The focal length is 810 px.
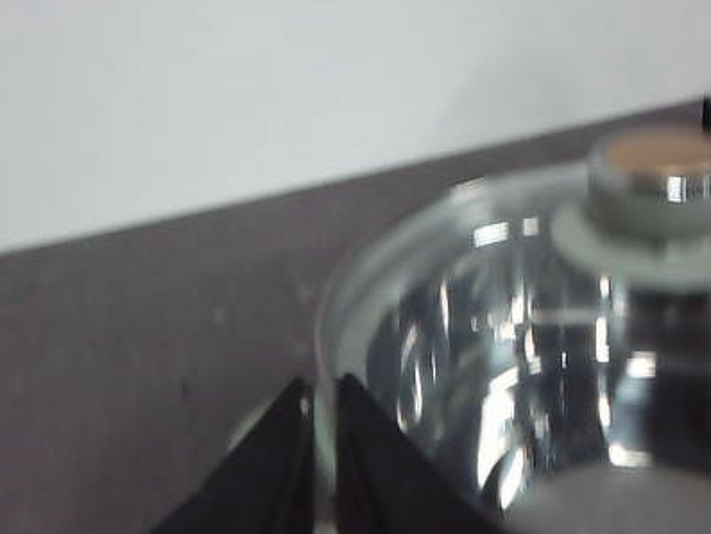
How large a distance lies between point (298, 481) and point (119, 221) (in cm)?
71.1

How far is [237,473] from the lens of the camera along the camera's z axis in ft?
0.315

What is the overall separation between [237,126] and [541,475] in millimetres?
486

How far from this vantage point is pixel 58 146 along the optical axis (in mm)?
721

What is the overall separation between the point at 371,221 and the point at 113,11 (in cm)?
28.5

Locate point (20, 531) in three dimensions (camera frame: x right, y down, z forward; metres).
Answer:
(-0.176, 0.138, 0.438)

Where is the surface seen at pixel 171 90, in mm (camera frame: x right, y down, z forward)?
(-167, -160, 723)

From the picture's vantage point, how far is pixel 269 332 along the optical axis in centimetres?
57.4

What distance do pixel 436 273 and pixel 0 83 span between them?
0.496 m

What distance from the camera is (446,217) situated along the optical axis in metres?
0.367

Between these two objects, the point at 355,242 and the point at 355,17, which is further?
the point at 355,17

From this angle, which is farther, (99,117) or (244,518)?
(99,117)

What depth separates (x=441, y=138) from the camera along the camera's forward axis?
817mm

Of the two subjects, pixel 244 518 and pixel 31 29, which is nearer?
pixel 244 518

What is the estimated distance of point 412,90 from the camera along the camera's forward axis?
30.84 inches

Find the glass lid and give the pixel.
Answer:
[634,368]

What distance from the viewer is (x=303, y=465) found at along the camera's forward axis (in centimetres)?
10.1

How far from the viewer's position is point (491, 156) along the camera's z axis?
2.626 feet
